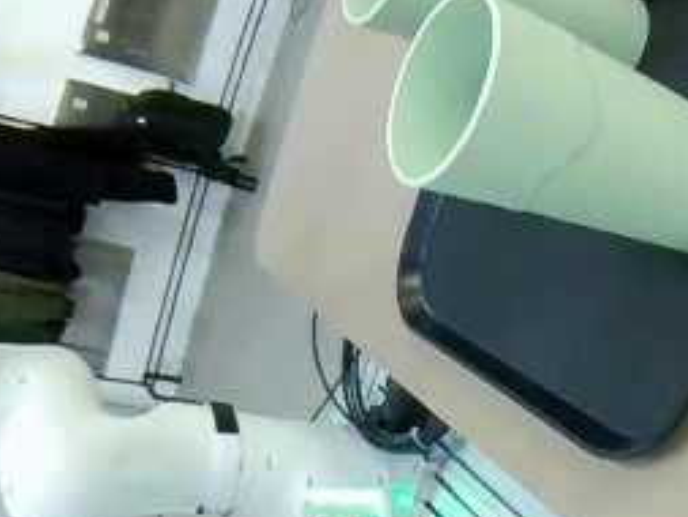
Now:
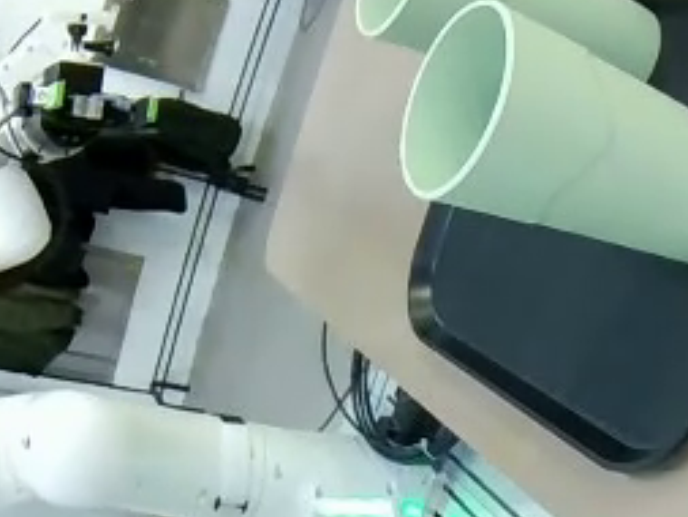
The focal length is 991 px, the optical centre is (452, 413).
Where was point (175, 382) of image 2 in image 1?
[167, 373]
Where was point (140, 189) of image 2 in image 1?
[130, 180]
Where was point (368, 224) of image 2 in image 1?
[357, 213]
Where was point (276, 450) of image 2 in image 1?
[267, 439]
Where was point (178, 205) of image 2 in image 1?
[169, 196]
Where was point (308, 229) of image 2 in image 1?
[298, 219]
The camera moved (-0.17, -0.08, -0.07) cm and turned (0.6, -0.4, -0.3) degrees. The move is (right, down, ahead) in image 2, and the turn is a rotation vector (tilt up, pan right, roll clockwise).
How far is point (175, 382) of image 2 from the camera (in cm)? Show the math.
Match in image 1: (167, 373)
Lens distortion: too large to triangulate
Estimated depth: about 353.1 cm
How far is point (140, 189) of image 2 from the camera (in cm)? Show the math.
Match in image 1: (130, 180)
Lens distortion: too large to triangulate
Estimated depth: about 301.6 cm
